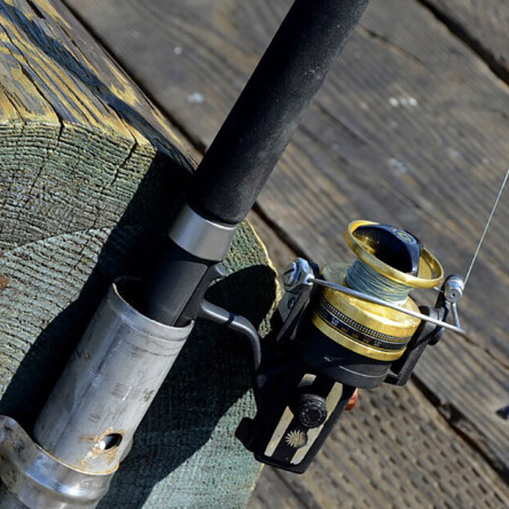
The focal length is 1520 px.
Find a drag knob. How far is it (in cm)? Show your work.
Location: (391, 247)
Edge pixels: (358, 227), (419, 261)
Span in the image = √((419 − 358)² + (261 − 227)²) = 70 px
Physical span ≈ 3.6 cm
Distance from the camera = focal length × physical span ÷ span in the image = 1520 × 3.6 ÷ 70 = 78.2 cm
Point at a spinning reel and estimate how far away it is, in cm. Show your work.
Location: (345, 338)
Edge pixels: (253, 453), (421, 244)
Span in the image = √((421 − 253)² + (453 − 244)²) = 268 px
Physical span ≈ 13.8 cm
Distance from the camera = focal length × physical span ÷ span in the image = 1520 × 13.8 ÷ 268 = 78.3 cm
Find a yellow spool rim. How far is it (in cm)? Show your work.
Location: (424, 265)
Edge pixels: (345, 237), (440, 282)
Span in the image = √((440 − 345)² + (282 − 237)²) = 105 px
Physical span ≈ 5.4 cm
Distance from the camera = focal length × physical span ÷ span in the image = 1520 × 5.4 ÷ 105 = 78.2 cm
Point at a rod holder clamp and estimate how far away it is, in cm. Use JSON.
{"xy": [28, 468], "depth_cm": 74.7}
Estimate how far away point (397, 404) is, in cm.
101.0
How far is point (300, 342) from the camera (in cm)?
78.9
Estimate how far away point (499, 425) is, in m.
1.014
